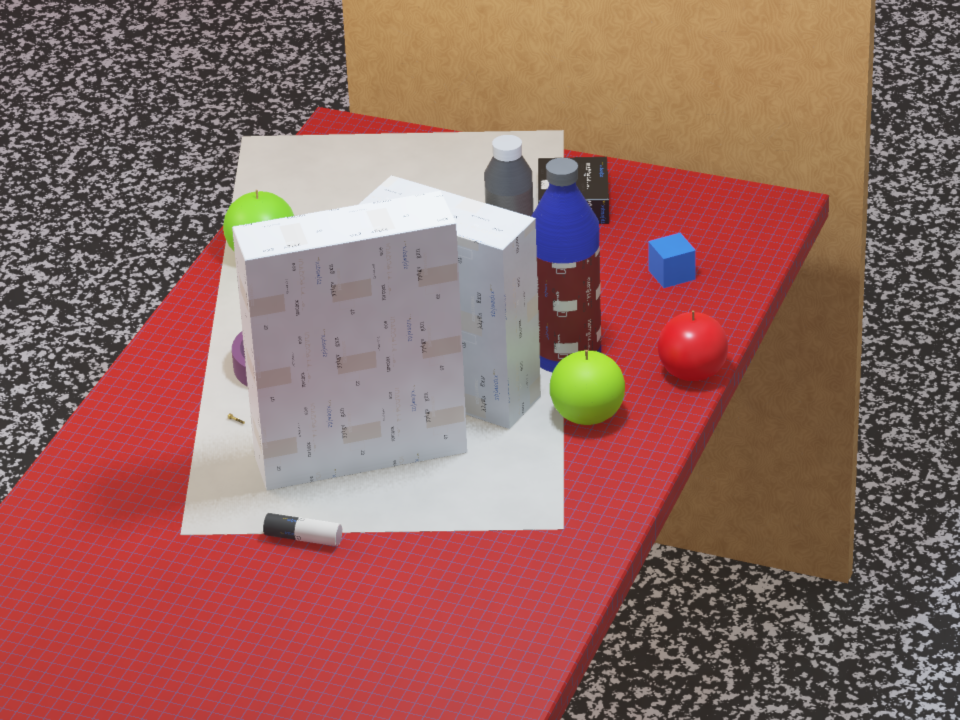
Depth of the bottle @ (x=566, y=268) from the viewer? Round it. Don't use digits.
Three hundred seven centimetres.

Depth of the cube @ (x=672, y=260) from the viewer? Round it. Don't use digits.
Three hundred twenty-four centimetres.

Depth of the surface at (x=723, y=52) from the viewer? Round it. Don't use digits.
Three hundred forty-six centimetres.

Depth of the surface at (x=356, y=405) from the viewer? Round it. Don't use digits.
Two hundred ninety-eight centimetres.

Depth of the battery @ (x=302, y=529) from the viewer? Round it. Don't use digits.
Two hundred ninety-three centimetres.

Depth of the box @ (x=352, y=338) from the viewer? Round it. Don't use digits.
Two hundred ninety-three centimetres.

So is the surface at (x=317, y=409) further from the camera than 580 centimetres, would you say?
No.

